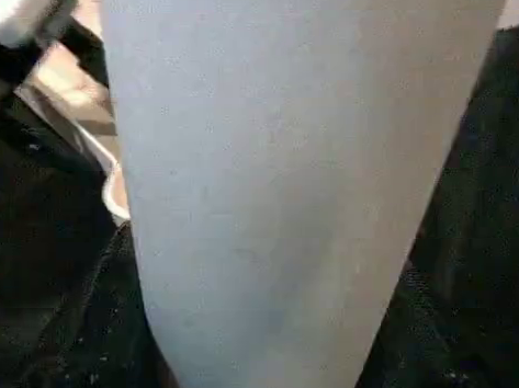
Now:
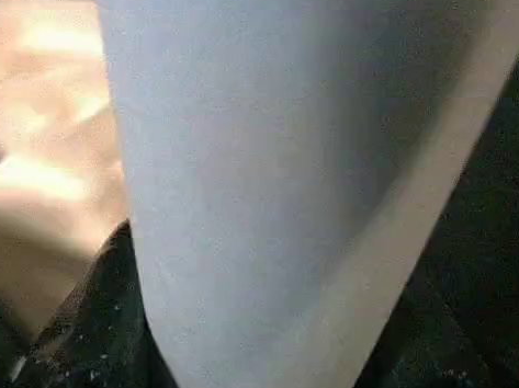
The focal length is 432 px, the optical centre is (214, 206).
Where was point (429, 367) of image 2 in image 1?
on the gripper
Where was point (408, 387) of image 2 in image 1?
on the gripper
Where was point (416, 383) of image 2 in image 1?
on the gripper
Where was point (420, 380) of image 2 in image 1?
on the gripper
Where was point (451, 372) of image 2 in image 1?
on the gripper
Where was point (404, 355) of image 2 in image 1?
on the gripper
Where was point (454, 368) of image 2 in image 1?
on the gripper
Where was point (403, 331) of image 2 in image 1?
on the gripper
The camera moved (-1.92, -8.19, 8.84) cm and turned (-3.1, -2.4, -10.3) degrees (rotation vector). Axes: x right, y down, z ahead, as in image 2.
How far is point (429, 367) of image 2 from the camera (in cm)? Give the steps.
In image 1: it moves with the camera, so can't triangulate
Estimated depth ≈ 6.4 cm
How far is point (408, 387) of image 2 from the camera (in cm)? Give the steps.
In image 1: it moves with the camera, so can't triangulate
Estimated depth ≈ 6.8 cm
